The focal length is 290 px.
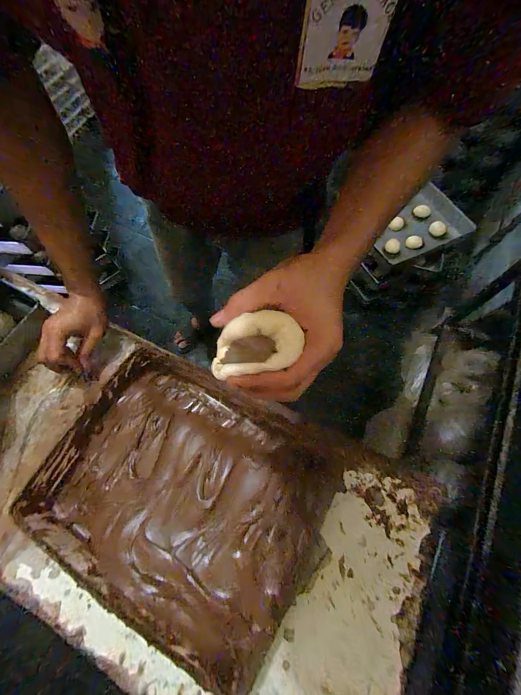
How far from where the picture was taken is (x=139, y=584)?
1.162 feet

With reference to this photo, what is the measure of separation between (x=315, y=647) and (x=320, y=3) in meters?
0.615

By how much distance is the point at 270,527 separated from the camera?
39.0cm

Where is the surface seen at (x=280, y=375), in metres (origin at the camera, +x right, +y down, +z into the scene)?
(0.015, 0.022, 0.224)

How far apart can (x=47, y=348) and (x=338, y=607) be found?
53.8 cm

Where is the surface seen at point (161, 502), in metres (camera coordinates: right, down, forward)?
(-0.138, 0.216, 0.404)

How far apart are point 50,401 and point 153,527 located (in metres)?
0.281

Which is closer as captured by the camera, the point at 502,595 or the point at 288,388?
the point at 288,388

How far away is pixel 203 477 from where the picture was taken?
417 mm

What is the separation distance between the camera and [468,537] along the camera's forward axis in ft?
1.250

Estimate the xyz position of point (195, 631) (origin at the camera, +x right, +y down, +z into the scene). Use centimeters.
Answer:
(-7.4, 32.3, 33.1)

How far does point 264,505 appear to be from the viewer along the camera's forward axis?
0.404 metres

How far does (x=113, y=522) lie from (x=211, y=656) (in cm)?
19.4

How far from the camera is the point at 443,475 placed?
41.9cm

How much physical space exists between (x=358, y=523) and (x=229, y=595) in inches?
7.70

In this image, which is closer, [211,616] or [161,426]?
[211,616]

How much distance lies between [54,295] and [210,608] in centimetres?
60.8

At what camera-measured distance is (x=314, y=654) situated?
0.359 metres

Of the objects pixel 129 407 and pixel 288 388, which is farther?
pixel 129 407

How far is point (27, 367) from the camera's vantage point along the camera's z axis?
51.4 centimetres

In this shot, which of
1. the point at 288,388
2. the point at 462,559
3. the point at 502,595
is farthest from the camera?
the point at 462,559

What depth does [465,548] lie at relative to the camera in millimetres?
377

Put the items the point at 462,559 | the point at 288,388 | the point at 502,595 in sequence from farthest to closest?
the point at 462,559
the point at 502,595
the point at 288,388
